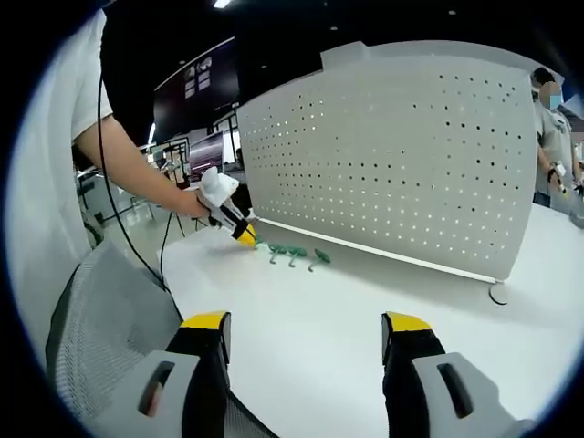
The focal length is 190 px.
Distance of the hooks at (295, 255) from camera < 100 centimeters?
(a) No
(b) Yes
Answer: b
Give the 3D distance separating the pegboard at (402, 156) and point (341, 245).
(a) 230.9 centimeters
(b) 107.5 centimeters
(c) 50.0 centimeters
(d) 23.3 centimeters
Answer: d
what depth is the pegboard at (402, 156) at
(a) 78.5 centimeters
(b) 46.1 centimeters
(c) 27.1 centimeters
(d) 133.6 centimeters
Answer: c
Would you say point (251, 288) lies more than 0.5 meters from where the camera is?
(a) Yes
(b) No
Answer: b
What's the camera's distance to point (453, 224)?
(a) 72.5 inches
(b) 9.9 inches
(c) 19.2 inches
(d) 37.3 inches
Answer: b
